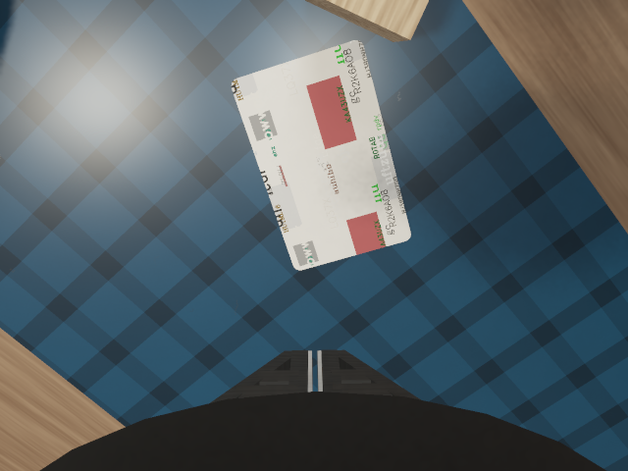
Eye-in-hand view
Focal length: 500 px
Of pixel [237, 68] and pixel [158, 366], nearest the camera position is pixel [237, 68].
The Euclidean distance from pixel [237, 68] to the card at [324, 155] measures 1.9 in.
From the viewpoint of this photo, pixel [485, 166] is 8.2 in away.
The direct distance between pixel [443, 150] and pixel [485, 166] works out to 0.8 in.
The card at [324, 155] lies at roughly 8.1 in from the camera.
